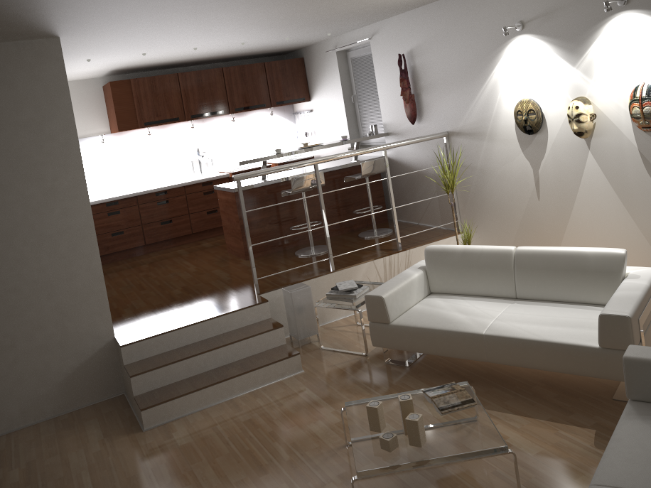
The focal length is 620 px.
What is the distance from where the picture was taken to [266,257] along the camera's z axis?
6778 mm

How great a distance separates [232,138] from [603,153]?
5512 millimetres

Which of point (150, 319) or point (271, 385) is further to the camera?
point (150, 319)

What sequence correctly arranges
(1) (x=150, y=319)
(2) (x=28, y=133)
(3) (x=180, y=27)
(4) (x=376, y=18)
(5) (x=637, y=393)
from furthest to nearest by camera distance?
(4) (x=376, y=18)
(1) (x=150, y=319)
(3) (x=180, y=27)
(2) (x=28, y=133)
(5) (x=637, y=393)

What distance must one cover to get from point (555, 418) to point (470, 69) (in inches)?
128

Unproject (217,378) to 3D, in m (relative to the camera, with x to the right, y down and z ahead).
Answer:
(-0.78, 0.96, 4.70)

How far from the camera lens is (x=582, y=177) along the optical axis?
4969 millimetres

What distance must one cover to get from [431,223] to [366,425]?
147 inches

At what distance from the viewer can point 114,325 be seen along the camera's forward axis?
530 cm

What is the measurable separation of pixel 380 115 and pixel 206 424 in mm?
4413

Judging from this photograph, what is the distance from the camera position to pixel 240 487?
365cm

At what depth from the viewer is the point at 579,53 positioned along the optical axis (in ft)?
15.2

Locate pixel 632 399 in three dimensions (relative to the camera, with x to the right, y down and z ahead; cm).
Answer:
(144, 72, 313)

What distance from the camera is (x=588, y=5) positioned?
14.6 feet

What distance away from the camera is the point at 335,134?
8361mm

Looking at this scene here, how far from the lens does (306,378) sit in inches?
190

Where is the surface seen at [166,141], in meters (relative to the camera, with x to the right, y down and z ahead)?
(-2.21, -1.41, 8.50)

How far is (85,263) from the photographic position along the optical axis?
190 inches

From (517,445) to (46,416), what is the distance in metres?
3.35

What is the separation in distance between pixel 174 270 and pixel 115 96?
241 centimetres

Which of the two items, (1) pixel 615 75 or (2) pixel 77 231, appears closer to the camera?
(1) pixel 615 75

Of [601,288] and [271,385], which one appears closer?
[601,288]

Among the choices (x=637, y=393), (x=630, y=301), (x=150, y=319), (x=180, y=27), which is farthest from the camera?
(x=150, y=319)
